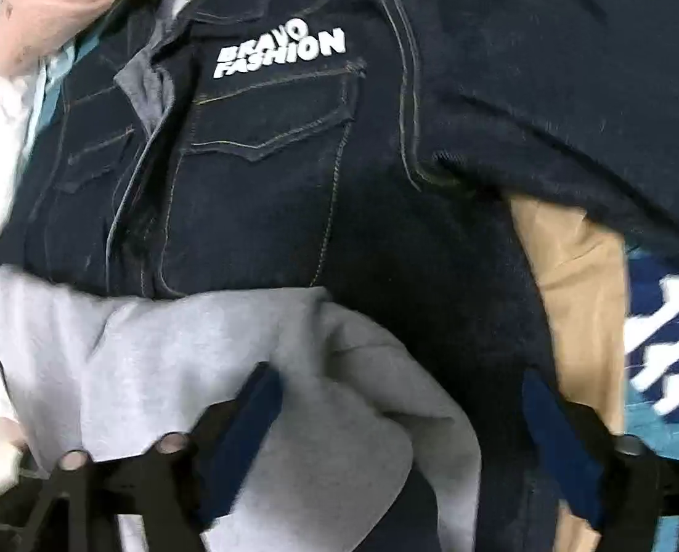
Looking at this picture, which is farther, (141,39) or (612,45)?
(141,39)

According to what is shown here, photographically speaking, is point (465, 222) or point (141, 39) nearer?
point (465, 222)

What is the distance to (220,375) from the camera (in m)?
0.128

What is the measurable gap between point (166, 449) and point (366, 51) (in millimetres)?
194

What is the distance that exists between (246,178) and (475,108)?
12.1cm

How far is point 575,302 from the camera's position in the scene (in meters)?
0.123

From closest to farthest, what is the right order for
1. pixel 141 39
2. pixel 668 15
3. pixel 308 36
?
1. pixel 668 15
2. pixel 308 36
3. pixel 141 39

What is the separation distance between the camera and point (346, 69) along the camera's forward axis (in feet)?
0.592

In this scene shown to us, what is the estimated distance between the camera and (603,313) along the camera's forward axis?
120mm

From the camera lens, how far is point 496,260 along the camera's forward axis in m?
0.126

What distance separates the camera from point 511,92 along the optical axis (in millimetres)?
122

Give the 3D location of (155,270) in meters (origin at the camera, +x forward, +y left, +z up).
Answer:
(0.218, 0.115, 0.003)

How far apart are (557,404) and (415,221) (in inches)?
3.39

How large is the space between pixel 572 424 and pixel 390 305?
0.278ft

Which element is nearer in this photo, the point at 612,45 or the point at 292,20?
the point at 612,45

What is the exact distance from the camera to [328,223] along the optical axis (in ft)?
0.551

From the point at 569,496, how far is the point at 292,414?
0.083m

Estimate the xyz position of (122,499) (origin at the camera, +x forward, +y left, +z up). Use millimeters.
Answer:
(65, 51, -49)

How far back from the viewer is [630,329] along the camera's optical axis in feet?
0.414

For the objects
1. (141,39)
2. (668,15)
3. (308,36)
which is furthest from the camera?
(141,39)

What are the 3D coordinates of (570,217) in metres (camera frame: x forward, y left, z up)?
(0.123, -0.086, 0.022)

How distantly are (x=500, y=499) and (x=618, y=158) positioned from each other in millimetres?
134

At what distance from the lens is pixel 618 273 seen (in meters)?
0.120
